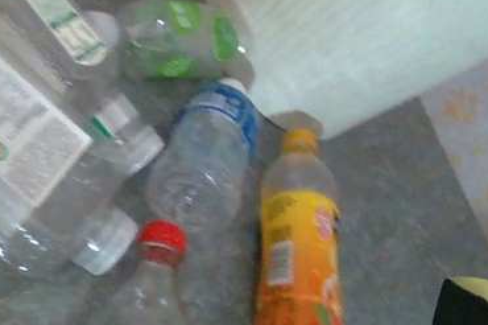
Moving a pointer rightward across the image, is the orange bottle at (x=296, y=266) reached after the green bottle at (x=176, y=37)?
=> yes
Passing an item from the spot of the green bottle at (x=176, y=37) to the spot of the orange bottle at (x=296, y=266), which image direction does it move: left or right?
=> right
